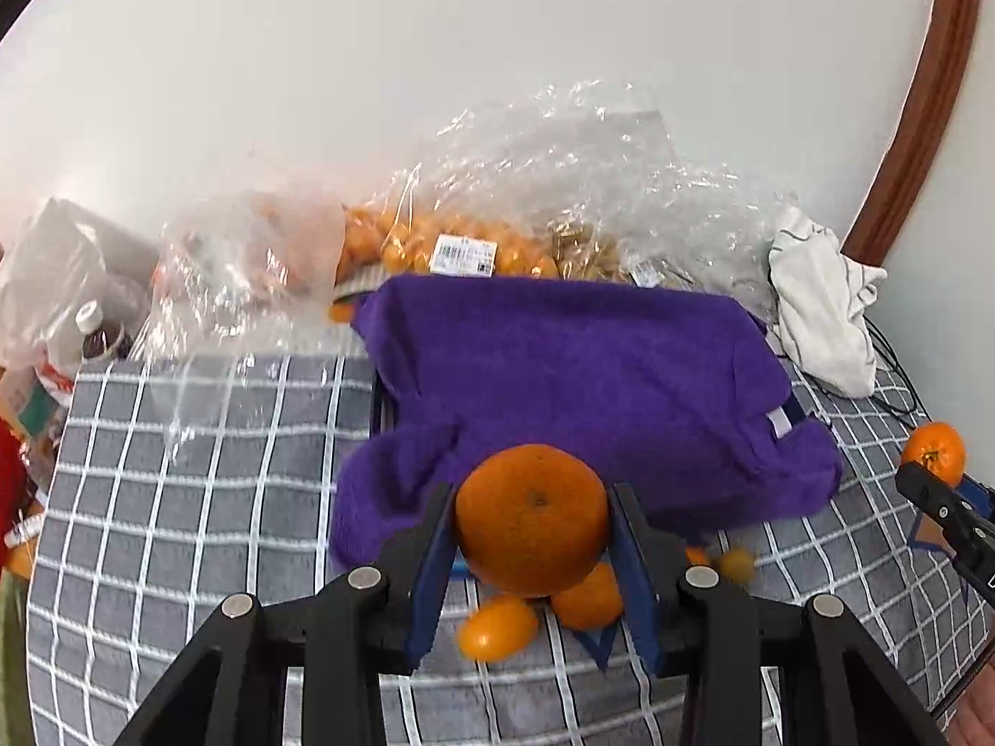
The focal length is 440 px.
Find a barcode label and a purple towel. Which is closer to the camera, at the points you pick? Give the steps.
Barcode label: at (464, 259), depth ≈ 38.8 cm
Purple towel: at (582, 389), depth ≈ 33.0 cm
Comparison: 33.0 < 38.8
Closer to the camera: purple towel
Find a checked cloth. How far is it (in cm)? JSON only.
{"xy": [182, 530], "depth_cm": 19.5}
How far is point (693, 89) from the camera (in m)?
0.393
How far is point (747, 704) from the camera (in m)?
0.043
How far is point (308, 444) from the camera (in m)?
0.254
